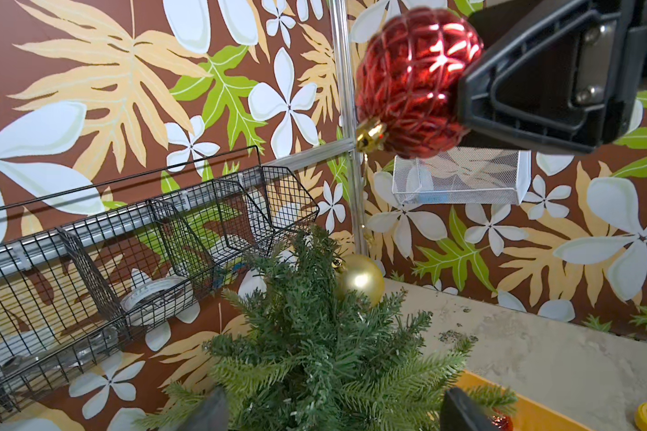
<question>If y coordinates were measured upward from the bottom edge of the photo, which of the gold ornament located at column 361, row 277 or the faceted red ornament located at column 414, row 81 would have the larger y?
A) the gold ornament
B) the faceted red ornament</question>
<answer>B</answer>
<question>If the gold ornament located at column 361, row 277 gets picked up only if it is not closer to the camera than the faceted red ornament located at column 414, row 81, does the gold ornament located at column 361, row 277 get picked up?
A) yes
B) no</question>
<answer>A</answer>
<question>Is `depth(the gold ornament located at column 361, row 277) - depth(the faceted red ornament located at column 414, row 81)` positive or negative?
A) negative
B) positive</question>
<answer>B</answer>
